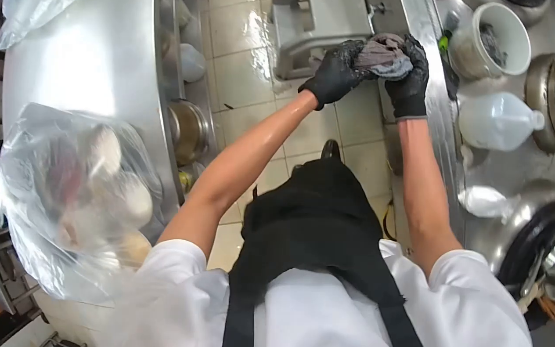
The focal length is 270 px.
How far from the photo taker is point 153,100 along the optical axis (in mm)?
554

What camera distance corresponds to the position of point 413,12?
0.561 meters

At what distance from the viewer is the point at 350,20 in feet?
2.871

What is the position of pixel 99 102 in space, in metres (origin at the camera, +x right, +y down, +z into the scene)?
(-0.472, -0.169, 0.576)

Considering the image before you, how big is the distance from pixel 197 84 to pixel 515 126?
123.7 centimetres

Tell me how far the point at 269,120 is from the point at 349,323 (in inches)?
11.65

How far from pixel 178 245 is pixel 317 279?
153 mm

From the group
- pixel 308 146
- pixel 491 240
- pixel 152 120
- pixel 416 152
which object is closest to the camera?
pixel 416 152

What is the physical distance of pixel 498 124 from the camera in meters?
0.469

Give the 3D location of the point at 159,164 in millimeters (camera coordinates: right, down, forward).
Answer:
(-271, -15, 577)

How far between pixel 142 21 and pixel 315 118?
99.8cm

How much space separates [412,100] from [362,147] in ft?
3.131

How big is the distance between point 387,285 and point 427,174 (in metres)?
0.238

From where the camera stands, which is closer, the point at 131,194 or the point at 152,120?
the point at 131,194

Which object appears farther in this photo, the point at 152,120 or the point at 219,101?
the point at 219,101

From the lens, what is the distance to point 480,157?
66.3cm

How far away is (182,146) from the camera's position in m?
0.852

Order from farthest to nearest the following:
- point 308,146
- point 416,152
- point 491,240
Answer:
point 308,146 > point 491,240 > point 416,152

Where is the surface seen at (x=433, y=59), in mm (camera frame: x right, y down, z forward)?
(410, -296, 579)

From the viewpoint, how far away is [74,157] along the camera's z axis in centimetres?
39.3

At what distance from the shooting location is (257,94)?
5.139 feet

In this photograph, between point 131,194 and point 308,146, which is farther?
point 308,146

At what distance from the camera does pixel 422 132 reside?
42.9 centimetres
